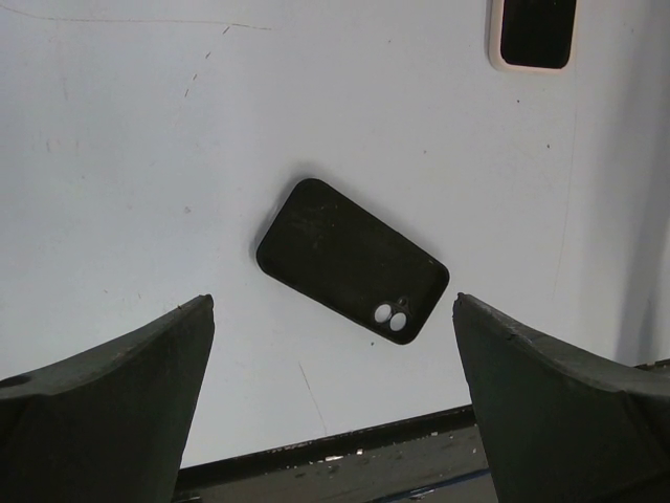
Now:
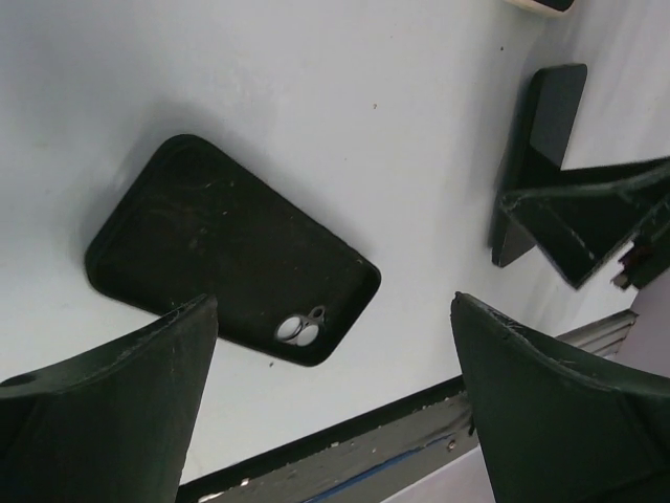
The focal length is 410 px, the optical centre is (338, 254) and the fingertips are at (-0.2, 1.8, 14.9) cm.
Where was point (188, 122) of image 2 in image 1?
[310, 171]
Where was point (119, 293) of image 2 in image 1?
[275, 274]
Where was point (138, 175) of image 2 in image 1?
[284, 203]
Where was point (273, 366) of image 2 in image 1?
[374, 345]
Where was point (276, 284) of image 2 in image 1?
[370, 276]
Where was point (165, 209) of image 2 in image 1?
[299, 222]
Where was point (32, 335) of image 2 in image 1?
[230, 300]
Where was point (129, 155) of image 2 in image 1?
[279, 193]
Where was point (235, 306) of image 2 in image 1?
[343, 291]
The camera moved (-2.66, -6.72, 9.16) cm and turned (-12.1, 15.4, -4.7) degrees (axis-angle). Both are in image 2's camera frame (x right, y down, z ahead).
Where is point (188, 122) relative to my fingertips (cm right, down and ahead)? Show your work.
Same point in image 1: (310, 171)
Lens distortion: small
With the camera's turn undone = (310, 171) rotated by (12.1, -15.4, 4.7) degrees = (200, 60)
Parallax in y = 60 - 122 = -62 px
Pixels from centre = 60 - 254 = -194 px
Depth = (focal length * move down - pixels from centre * move ahead) / parallax = (410 * (-6.72) - (-194) * 9.16) / (-62) = (-2755.2 - (-1777.04)) / (-62) = -978.16 / (-62) = 15.8 cm
Right of the camera = (x - centre x) * depth / focal length = (188 - 338) * 15.8 / 410 = -5.8 cm
Down from the camera = (y - centre y) * depth / focal length = (122 - 254) * 15.8 / 410 = -5.1 cm
Offset = (right, down, depth) - fingertips = (-5.8, -5.1, 15.8) - (-0.2, 1.8, 14.9) = (-5.6, -6.9, 0.9) cm
Between the fingers? no
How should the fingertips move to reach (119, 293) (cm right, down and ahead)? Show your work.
Same point in image 1: (275, 274)
Lens distortion: small
With the camera's turn undone = (275, 274) rotated by (12.1, -15.4, 4.7) degrees = (154, 174)
Parallax in y = 174 - 293 = -119 px
Pixels from centre = 174 - 254 = -80 px
Depth = (focal length * move down - pixels from centre * move ahead) / parallax = (410 * (-6.72) - (-80) * 9.16) / (-119) = (-2755.2 - (-732.8)) / (-119) = -2022.4 / (-119) = 17.0 cm
Right of the camera = (x - centre x) * depth / focal length = (119 - 338) * 17.0 / 410 = -9.1 cm
Down from the camera = (y - centre y) * depth / focal length = (293 - 254) * 17.0 / 410 = 1.6 cm
Offset = (right, down, depth) - fingertips = (-9.1, 1.6, 17.0) - (-0.2, 1.8, 14.9) = (-8.9, -0.2, 2.1) cm
Between the fingers? no
